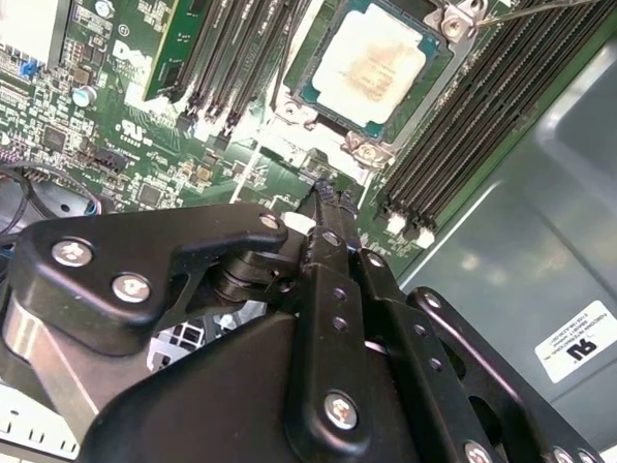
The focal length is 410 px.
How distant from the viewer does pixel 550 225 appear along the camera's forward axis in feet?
0.588

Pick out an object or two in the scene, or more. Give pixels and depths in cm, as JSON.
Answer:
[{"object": "thin lever rod", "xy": [547, 4], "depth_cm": 17.5}, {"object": "cpu", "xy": [374, 69], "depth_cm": 19.4}]

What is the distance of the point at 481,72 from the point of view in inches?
7.85

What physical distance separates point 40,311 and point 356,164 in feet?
0.582

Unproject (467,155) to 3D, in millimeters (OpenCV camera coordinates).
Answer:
(85, -41, 222)

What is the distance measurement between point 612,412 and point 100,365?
0.144 meters

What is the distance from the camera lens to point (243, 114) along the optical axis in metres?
0.213

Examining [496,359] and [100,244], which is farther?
[496,359]

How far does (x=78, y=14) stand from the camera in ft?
0.619

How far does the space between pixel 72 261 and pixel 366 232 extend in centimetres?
20.0

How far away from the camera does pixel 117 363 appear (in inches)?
2.59

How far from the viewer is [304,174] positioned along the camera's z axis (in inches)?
9.13

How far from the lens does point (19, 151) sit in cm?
22.6

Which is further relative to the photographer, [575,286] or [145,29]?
[145,29]

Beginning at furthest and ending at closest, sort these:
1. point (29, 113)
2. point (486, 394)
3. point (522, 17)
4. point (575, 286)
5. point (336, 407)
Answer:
point (29, 113) → point (522, 17) → point (575, 286) → point (486, 394) → point (336, 407)

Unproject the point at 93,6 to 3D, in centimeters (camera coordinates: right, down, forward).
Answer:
(-10.0, -10.5, 18.7)

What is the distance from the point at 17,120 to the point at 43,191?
5.1 cm

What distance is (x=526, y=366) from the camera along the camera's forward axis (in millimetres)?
159
